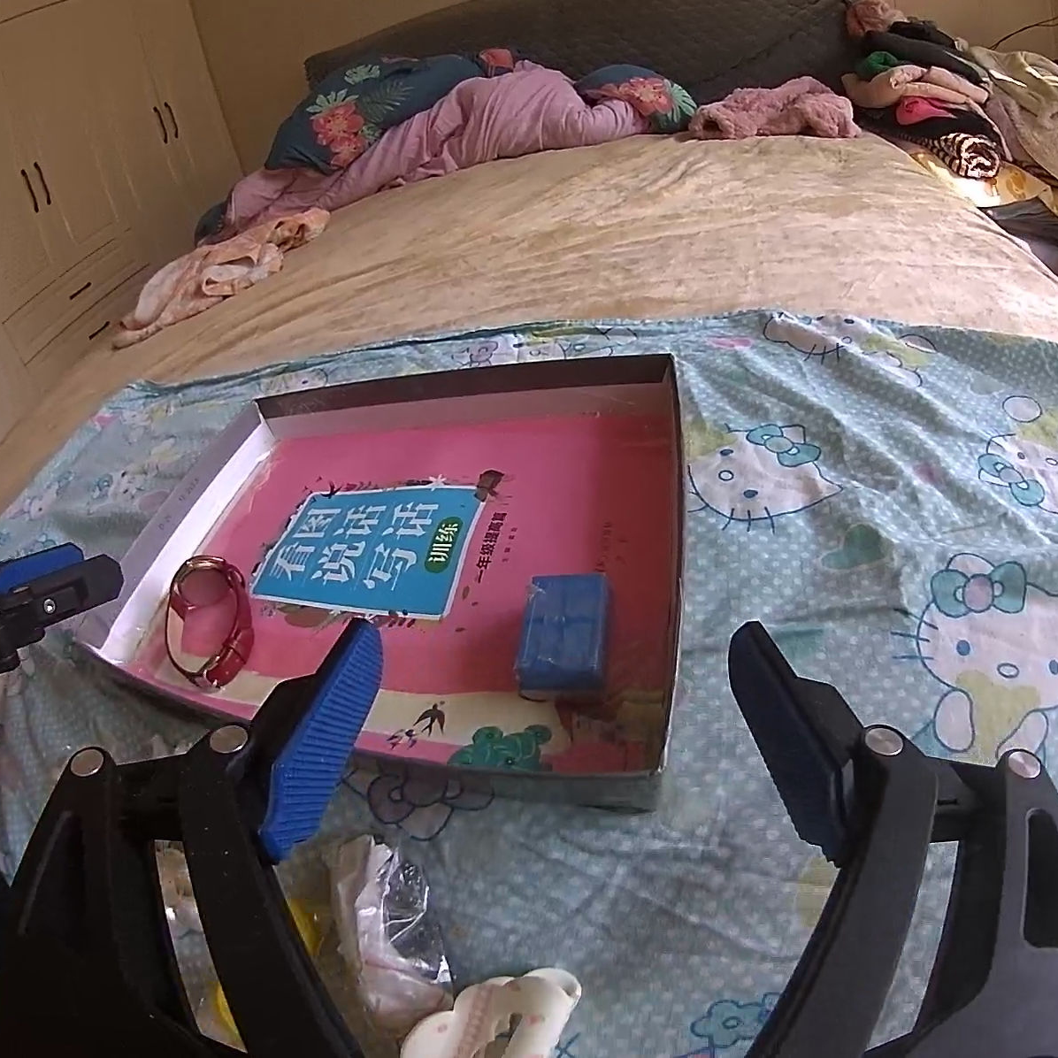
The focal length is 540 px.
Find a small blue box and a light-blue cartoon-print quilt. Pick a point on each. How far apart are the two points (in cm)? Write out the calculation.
Small blue box: at (567, 609), depth ≈ 19.0 cm
Light-blue cartoon-print quilt: at (1004, 540), depth ≈ 18.6 cm
Gap across the image ≈ 20.4 cm
Depth gap = 19.0 - 18.6 = 0.4 cm
Total distance = √(gap across the image² + depth gap²) = √(20.4² + 0.4²) = 20.4 cm
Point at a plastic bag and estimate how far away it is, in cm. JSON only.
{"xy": [390, 939], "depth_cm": 12.1}
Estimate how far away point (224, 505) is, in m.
0.325
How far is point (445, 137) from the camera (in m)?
1.209
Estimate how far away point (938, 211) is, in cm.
54.3
